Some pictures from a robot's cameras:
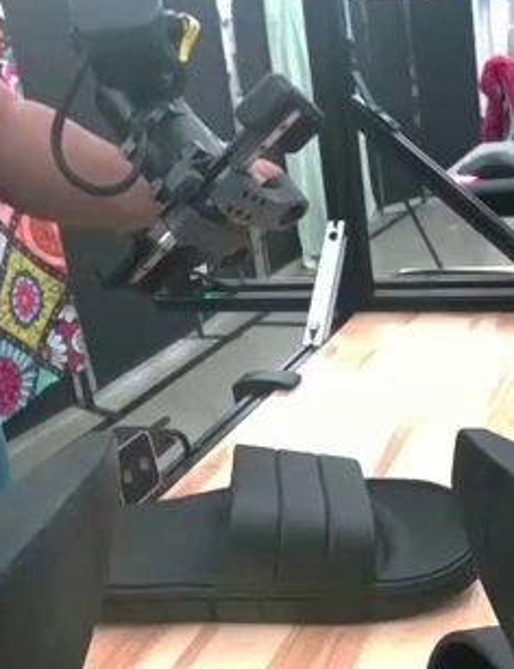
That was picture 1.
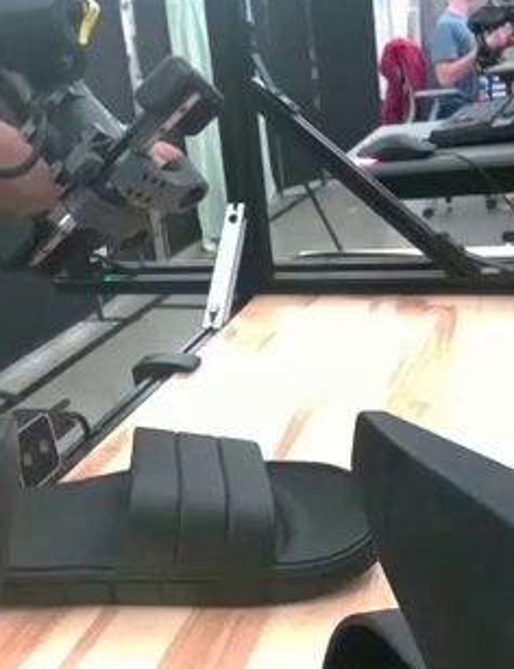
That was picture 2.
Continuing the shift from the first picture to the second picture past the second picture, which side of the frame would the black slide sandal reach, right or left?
left
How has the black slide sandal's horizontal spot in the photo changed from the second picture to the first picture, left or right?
right
